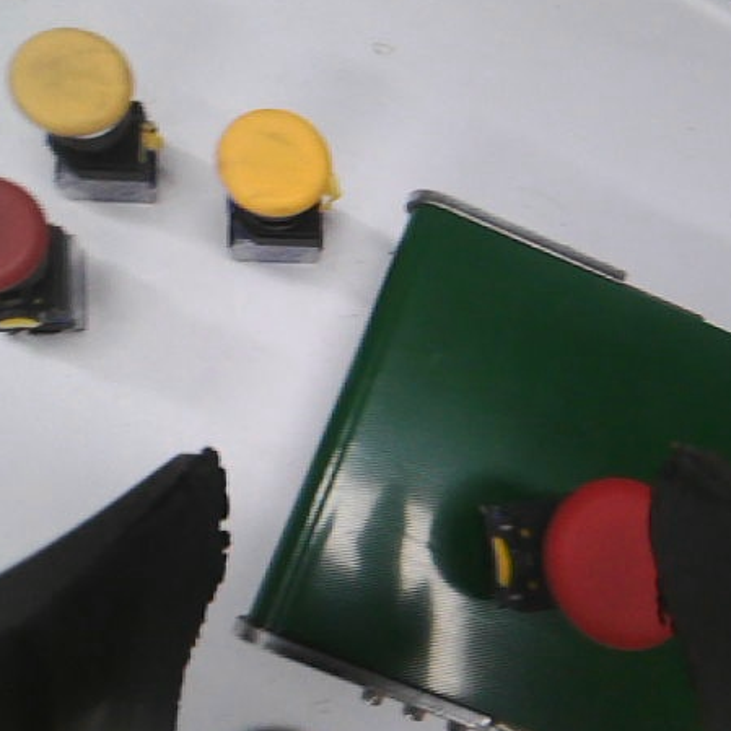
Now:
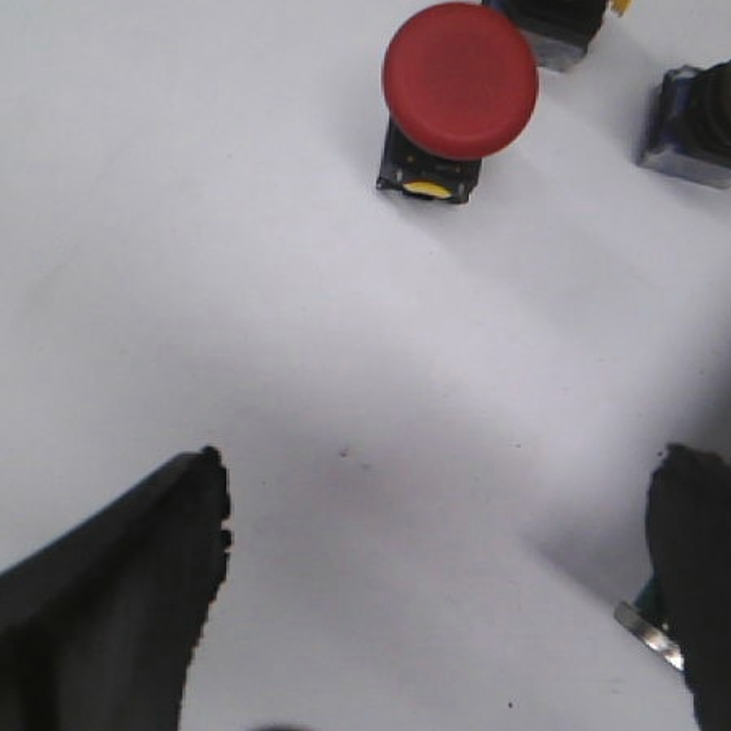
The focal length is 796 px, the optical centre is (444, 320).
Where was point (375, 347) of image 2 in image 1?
[31, 469]
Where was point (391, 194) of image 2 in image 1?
[19, 337]
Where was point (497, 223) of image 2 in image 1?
[124, 337]
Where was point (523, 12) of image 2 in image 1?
[80, 168]
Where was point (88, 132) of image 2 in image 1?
out of view
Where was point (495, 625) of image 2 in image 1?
[192, 683]
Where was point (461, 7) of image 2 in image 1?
out of view
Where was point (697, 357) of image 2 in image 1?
[326, 400]
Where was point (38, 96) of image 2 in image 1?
out of view
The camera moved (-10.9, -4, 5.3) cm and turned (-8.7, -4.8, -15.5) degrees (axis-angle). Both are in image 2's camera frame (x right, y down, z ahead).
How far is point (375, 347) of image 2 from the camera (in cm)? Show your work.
Match in image 1: (31, 469)
Lens distortion: small
Corrected for the turn = (31, 469) rotated by (8.7, 4.8, 15.5) degrees = (106, 243)
Shift in x = 106 - 375 = -269 px
Pixels from centre = 106 - 444 = -338 px
Depth = (focal length × move right - pixels from centre × move ahead) / shift = (796 × (-10.9) - (-338) × 5.3) / (-269) = (-8676.4 - (-1791.4)) / (-269) = -6885 / (-269) = 25.6 cm
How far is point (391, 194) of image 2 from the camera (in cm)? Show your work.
Match in image 1: (19, 337)
Lens distortion: small
Corrected for the turn = (19, 337) rotated by (8.7, 4.8, 15.5) degrees = (120, 115)
Shift in x = 120 - 391 = -271 px
Pixels from centre = 120 - 444 = -324 px
Depth = (focal length × move right - pixels from centre × move ahead) / shift = (796 × (-10.9) - (-324) × 5.3) / (-271) = (-8676.4 - (-1717.2)) / (-271) = -6959.2 / (-271) = 25.7 cm
